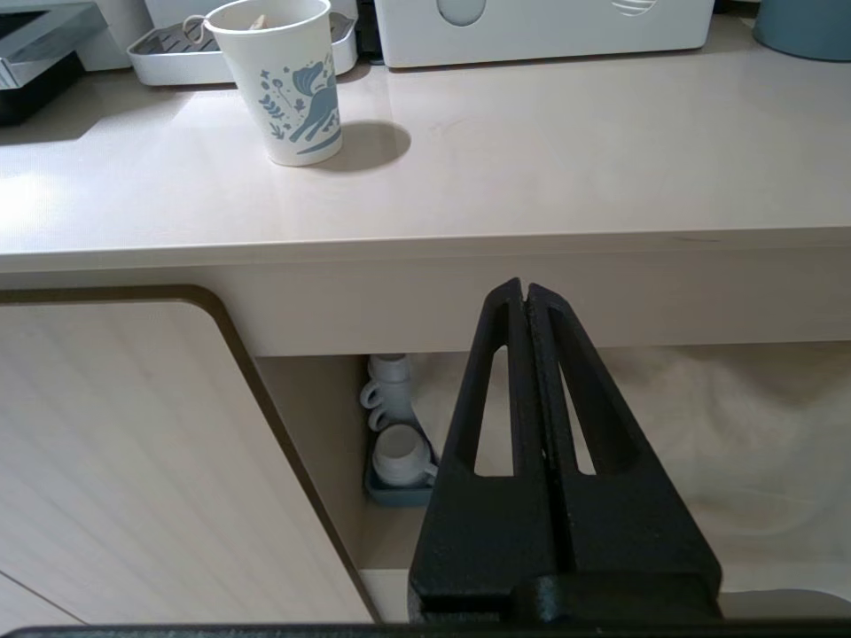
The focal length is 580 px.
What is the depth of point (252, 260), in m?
0.339
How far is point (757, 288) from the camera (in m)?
0.353
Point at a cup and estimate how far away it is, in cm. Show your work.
Position in the image: (405, 468)
Opposite edges: (398, 424), (407, 485)
Apparent size = √((407 − 398)² + (485 − 424)²) = 62 px
Real size ≈ 7.6 cm
Depth = focal length × real size / apparent size = 580 × 7.6 / 62 = 71.1 cm
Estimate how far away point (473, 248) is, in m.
0.331
